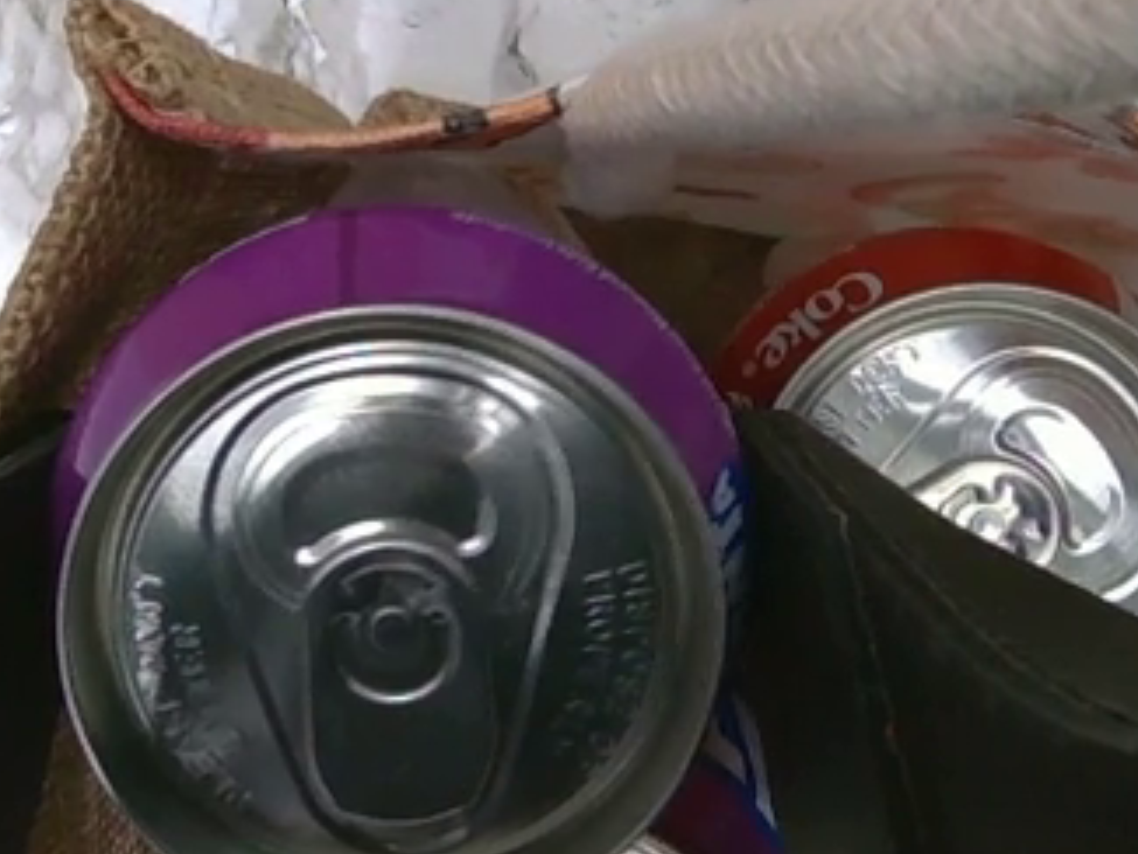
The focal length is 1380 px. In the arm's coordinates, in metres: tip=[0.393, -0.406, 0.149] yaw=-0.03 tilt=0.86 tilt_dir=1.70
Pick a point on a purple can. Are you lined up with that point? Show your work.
Purple can: at (716, 820)
Spot straight below the gripper: (408, 440)
Error right in the picture ≈ 0.032 m
Error up in the picture ≈ -0.043 m
Picture right, in the arm's axes = (cos(yaw), sin(yaw)) = (cos(-0.03), sin(-0.03)) = (1.000, -0.030)
Picture up, in the arm's axes = (-sin(yaw), cos(yaw)) = (0.030, 1.000)
Move = error right · picture right + error up · picture up = 0.032 · (1.000, -0.030) + (-0.043) · (0.030, 1.000) = (0.031, -0.044) m
Target = tip + move = (0.393, -0.406) + (0.031, -0.044) = (0.424, -0.450) m
Distance to move = √(0.031² + (-0.044)²) = 0.054 m
Lined up (within 0.02 m)? 0.054 ≥ 0.02, so no
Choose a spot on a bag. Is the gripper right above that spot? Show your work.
Bag: at (856, 110)
Spot straight below the gripper: (408, 440)
Error right in the picture ≈ 0.041 m
Error up in the picture ≈ 0.030 m
Picture right, in the arm's axes = (cos(yaw), sin(yaw)) = (cos(-0.03), sin(-0.03)) = (1.000, -0.030)
Picture up, in the arm's axes = (-sin(yaw), cos(yaw)) = (0.030, 1.000)
Move = error right · picture right + error up · picture up = 0.041 · (1.000, -0.030) + 0.030 · (0.030, 1.000) = (0.042, 0.029) m
Target = tip + move = (0.393, -0.406) + (0.042, 0.029) = (0.435, -0.377) m
Distance to move = √(0.042² + 0.029²) = 0.051 m
Lined up (within 0.02 m)? 0.051 ≥ 0.02, so no
